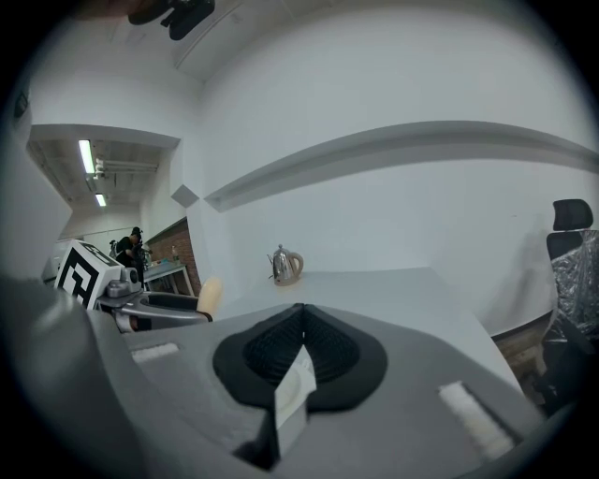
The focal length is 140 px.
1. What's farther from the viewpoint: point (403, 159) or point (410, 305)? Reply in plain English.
Point (403, 159) is the more distant one.
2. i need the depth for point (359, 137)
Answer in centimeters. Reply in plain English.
Point (359, 137) sits about 56.9 cm away.
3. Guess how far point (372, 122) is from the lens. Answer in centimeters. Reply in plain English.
Depth: 48.6 cm.
